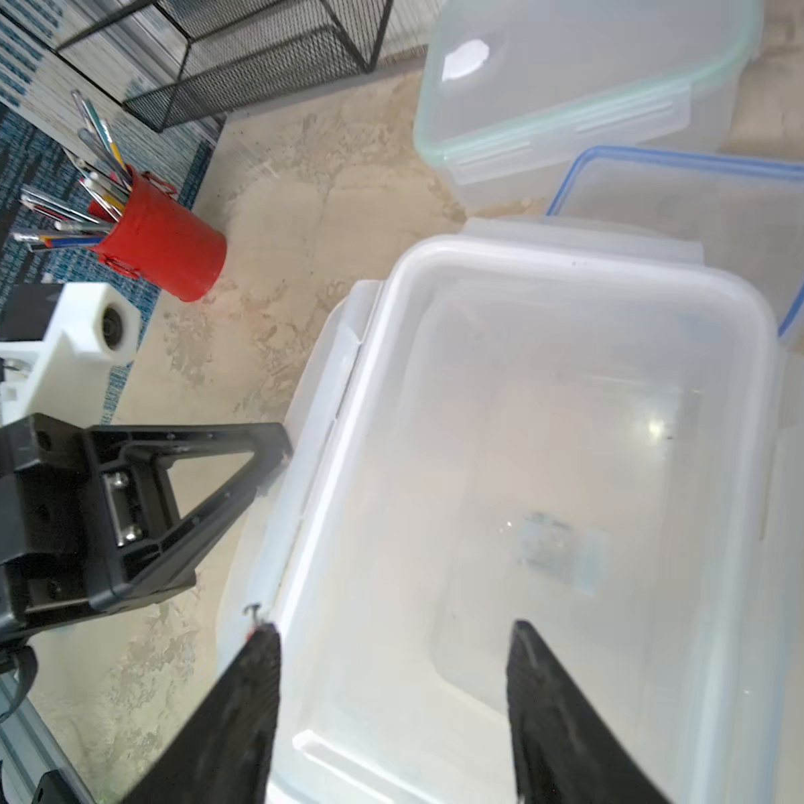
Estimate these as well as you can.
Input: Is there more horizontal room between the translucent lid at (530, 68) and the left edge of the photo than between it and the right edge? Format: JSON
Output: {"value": "yes"}
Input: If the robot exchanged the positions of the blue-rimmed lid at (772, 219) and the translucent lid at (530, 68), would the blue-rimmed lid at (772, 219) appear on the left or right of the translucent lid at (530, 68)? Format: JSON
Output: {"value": "left"}
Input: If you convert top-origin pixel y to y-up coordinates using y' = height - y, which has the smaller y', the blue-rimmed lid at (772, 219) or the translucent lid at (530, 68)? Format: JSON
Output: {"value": "the blue-rimmed lid"}
